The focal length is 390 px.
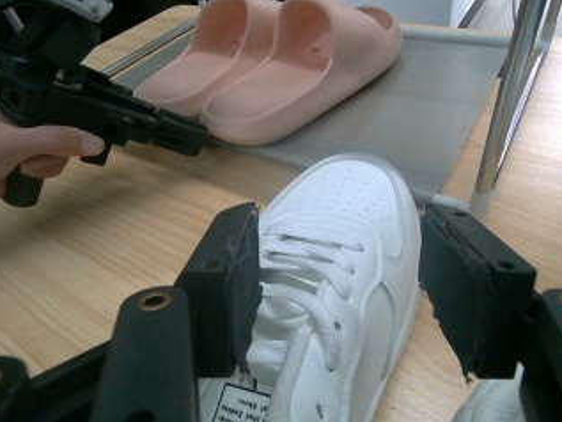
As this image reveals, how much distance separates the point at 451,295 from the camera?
0.273 feet

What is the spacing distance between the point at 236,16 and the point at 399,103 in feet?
0.67

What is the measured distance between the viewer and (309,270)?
149mm

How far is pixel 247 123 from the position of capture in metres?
0.32

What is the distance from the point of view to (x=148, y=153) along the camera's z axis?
0.37m

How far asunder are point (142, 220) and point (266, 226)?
0.495 ft

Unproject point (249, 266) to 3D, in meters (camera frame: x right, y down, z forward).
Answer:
(-0.007, 0.013, 0.089)

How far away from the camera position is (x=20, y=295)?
0.917ft

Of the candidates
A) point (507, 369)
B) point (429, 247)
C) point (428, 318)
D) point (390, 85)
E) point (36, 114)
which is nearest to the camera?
point (507, 369)

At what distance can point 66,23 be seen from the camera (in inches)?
9.57

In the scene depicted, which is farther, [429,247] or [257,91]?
[257,91]

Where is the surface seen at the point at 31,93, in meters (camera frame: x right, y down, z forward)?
(-0.150, -0.071, 0.241)

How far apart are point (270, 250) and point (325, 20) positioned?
298 millimetres

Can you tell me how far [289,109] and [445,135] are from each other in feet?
0.43

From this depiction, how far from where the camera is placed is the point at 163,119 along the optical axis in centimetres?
30.3

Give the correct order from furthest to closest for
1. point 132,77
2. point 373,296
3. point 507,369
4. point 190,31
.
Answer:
point 190,31, point 132,77, point 373,296, point 507,369

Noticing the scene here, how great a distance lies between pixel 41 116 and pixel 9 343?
14.4cm

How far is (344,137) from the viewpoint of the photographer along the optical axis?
0.33 meters

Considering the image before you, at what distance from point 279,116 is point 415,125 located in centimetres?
11.8

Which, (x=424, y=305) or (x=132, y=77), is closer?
(x=424, y=305)

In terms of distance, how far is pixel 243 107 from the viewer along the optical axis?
33.1cm

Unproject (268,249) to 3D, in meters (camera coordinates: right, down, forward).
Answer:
(-0.005, 0.016, 0.166)

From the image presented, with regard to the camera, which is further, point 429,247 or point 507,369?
point 429,247
